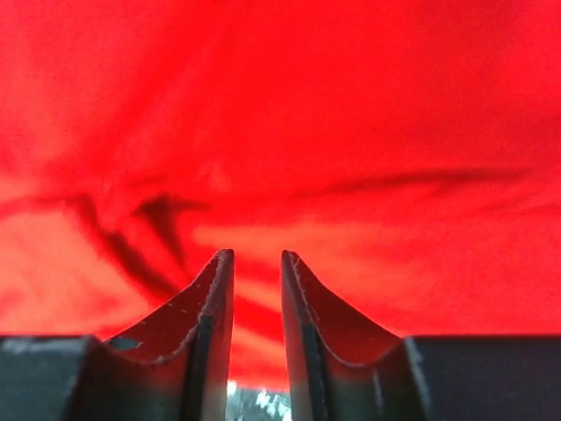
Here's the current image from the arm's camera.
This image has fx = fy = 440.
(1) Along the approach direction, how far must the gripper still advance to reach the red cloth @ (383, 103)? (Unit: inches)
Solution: 1.4 inches
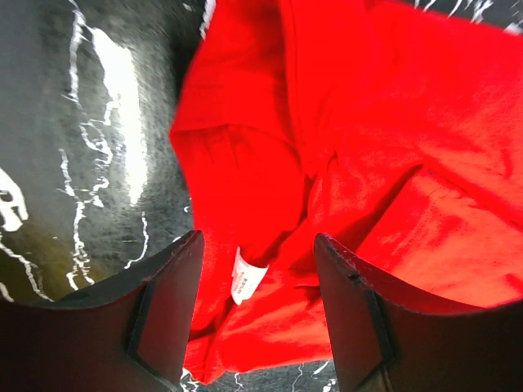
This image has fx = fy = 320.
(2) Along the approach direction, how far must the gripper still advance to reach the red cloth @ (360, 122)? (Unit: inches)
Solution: 1.6 inches
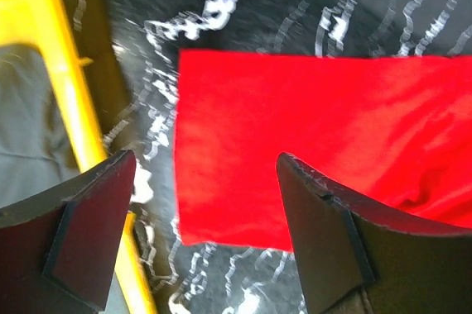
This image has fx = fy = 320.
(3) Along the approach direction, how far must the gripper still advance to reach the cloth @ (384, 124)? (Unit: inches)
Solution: 3.3 inches
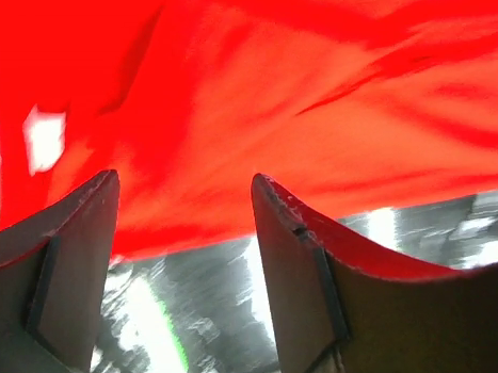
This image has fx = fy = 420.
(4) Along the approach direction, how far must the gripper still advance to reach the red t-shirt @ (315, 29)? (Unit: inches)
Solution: 4.7 inches
